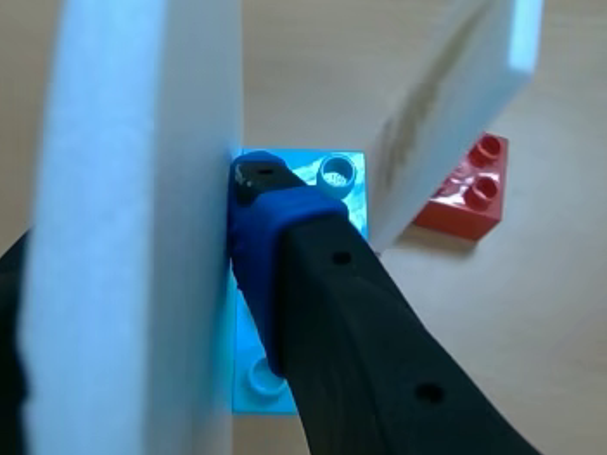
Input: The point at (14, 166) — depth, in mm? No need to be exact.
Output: 240
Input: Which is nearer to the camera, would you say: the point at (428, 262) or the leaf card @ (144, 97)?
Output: leaf card @ (144, 97)
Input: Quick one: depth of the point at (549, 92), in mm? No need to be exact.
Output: 282
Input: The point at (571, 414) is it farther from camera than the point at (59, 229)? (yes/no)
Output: yes
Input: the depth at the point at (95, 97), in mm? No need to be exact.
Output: 67
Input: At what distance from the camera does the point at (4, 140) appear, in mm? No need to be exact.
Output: 243
